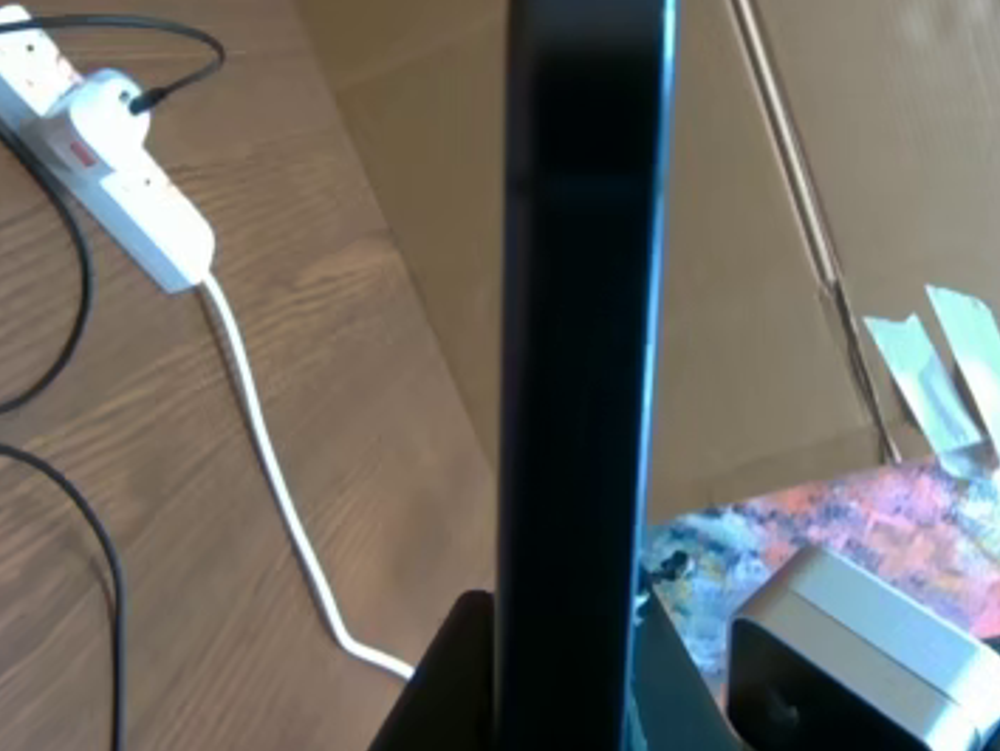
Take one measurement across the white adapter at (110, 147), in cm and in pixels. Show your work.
Physical span ≈ 19.1 cm
Opposite edges: (7, 35), (214, 259)
Apparent span = √((214 − 7)² + (259 − 35)²) = 305 px
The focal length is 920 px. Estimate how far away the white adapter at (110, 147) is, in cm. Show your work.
Distance from the camera = focal length × physical span ÷ apparent span = 920 × 19.1 ÷ 305 = 57.6 cm
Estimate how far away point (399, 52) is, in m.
0.994
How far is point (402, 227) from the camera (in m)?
1.049
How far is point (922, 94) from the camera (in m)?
0.901
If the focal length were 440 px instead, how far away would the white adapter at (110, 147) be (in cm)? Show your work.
Distance from the camera = focal length × physical span ÷ apparent span = 440 × 19.1 ÷ 305 = 27.6 cm
